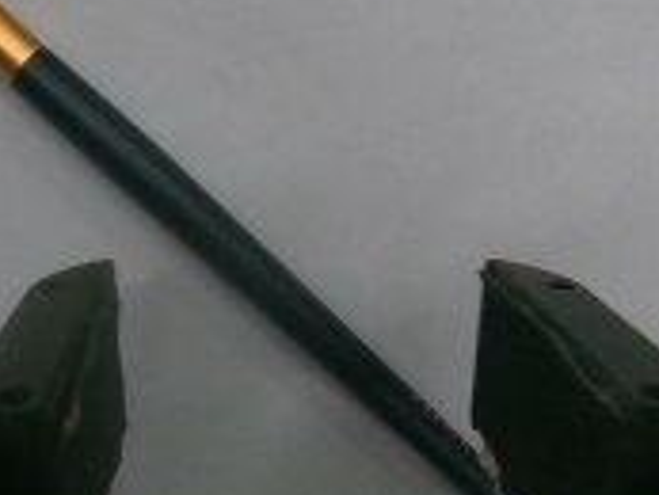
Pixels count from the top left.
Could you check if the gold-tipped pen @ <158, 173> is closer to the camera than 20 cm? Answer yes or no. Yes.
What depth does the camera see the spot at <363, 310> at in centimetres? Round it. 13 cm.
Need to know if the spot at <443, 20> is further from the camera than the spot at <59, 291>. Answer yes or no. Yes.
